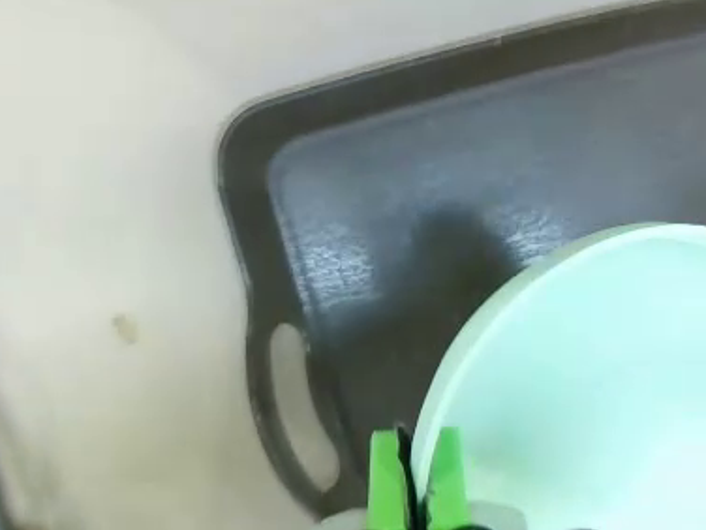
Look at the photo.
Of the spot at pixel [10, 305] and the bowl near [644, 386], the lower depth value goes to the bowl near [644, 386].
The scene depth at the spot at pixel [216, 100] is 0.311 m.
The spot at pixel [506, 192] sits deeper in the scene than the spot at pixel [509, 431], by 0.164 m.
The z-distance from the camera to the spot at pixel [338, 164] is 0.318 m.
